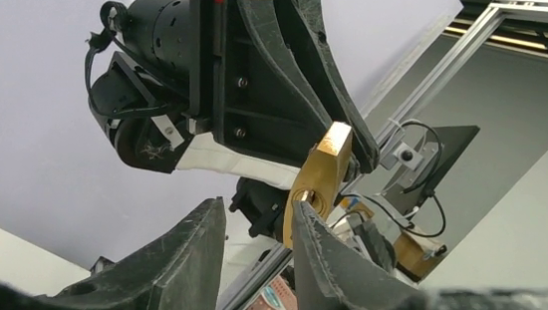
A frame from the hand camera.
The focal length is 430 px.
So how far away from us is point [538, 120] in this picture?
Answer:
286 cm
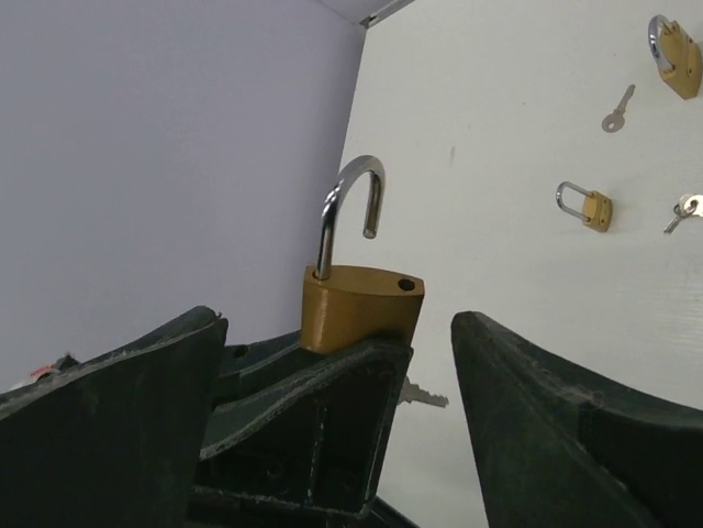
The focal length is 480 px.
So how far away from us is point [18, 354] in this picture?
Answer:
60 cm
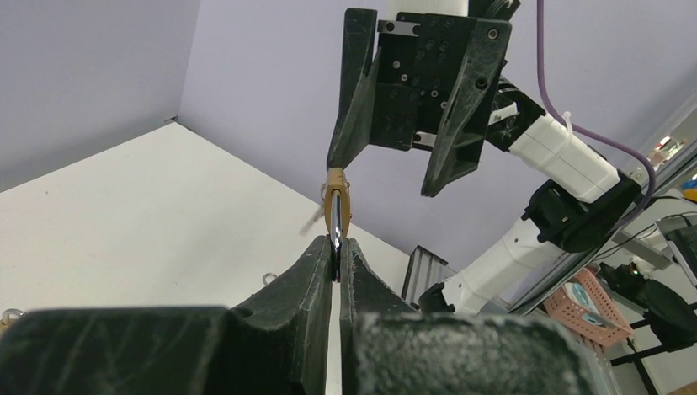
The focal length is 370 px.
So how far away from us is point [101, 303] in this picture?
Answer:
52 cm
